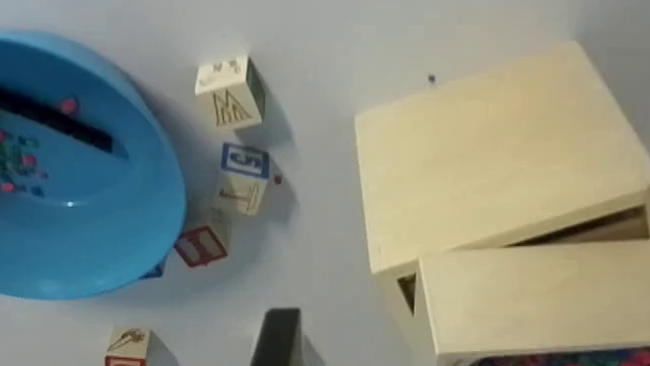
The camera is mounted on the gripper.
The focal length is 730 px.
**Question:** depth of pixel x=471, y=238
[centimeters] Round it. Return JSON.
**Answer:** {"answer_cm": 33}

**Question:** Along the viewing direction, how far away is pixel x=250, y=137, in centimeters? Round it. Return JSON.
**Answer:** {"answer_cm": 46}

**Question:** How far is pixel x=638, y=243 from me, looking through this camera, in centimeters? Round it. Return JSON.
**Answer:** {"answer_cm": 33}

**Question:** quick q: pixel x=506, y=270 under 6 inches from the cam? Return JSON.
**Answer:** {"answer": false}

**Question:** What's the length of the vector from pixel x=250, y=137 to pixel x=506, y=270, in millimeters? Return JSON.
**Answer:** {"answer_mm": 203}

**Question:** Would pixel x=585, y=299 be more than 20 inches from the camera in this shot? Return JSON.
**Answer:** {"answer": false}

